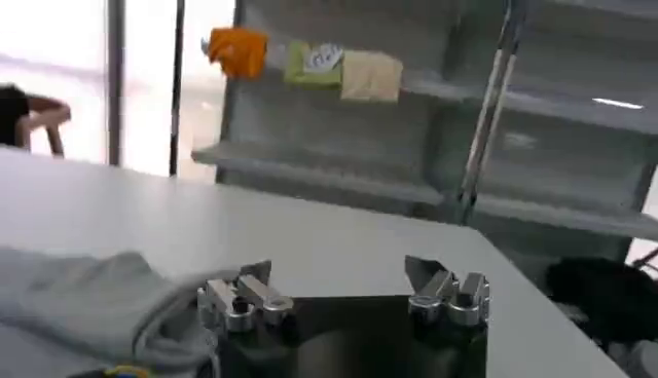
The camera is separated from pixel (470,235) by 611mm.
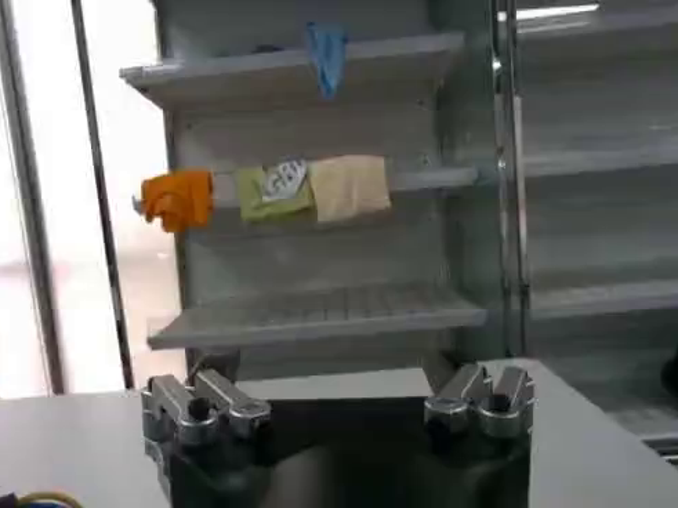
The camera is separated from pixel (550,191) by 1539mm.
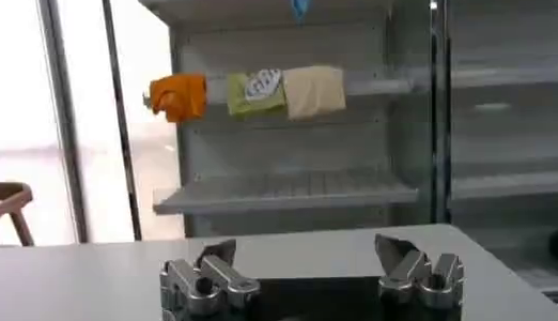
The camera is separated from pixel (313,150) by 1538mm.
